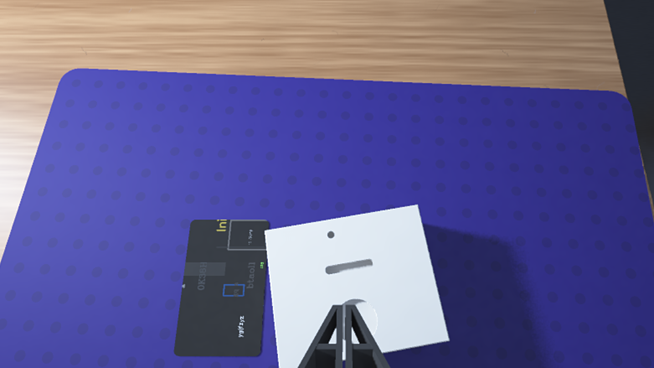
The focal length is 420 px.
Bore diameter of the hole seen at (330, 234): 0.4 centimeters
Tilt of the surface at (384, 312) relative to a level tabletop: 0 degrees
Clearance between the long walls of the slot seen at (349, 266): 0.5 centimeters
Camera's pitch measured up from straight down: 18 degrees
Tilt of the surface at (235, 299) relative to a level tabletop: 0 degrees
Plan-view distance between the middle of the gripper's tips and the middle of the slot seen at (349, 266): 2.6 centimeters
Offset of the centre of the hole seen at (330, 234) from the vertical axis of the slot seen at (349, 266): 2.1 centimeters
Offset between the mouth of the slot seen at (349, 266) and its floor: 0.5 centimeters
